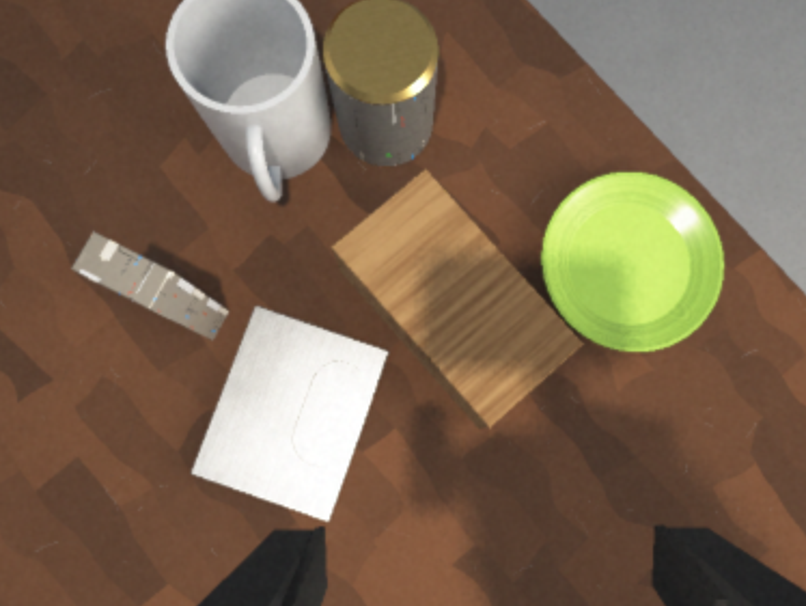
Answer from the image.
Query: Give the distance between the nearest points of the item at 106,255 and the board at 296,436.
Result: 1.9 cm.
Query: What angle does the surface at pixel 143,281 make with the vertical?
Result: 90 deg.
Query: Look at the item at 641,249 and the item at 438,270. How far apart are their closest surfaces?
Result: 1.9 cm.
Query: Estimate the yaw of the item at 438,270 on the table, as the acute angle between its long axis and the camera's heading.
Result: 39 deg.
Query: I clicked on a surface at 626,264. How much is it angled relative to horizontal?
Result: 0 deg.
